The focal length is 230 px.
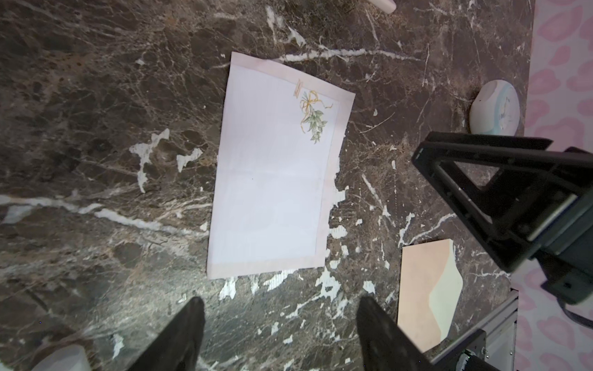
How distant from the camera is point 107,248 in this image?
144 millimetres

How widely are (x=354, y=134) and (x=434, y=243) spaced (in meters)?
0.223

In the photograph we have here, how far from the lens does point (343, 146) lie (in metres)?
0.253

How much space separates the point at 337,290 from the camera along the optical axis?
26.6 centimetres

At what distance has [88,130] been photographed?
0.433 ft

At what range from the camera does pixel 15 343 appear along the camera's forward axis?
0.406 feet

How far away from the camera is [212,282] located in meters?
0.185

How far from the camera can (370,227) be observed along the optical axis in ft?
0.947

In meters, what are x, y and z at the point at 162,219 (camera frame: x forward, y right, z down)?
(0.160, -0.096, 0.022)

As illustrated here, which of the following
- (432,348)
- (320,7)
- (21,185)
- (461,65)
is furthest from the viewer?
(432,348)

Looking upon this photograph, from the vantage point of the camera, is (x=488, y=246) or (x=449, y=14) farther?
(x=449, y=14)

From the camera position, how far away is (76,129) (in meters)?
0.129

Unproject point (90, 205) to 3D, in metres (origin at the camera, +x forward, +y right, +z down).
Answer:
(0.137, -0.129, 0.011)

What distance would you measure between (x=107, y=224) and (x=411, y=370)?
172 millimetres

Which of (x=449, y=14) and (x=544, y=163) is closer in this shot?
(x=544, y=163)

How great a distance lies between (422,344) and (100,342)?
0.409 m

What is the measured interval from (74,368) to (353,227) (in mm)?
245

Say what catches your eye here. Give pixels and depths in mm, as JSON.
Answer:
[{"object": "peach envelope", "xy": [420, 292], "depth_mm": 360}]
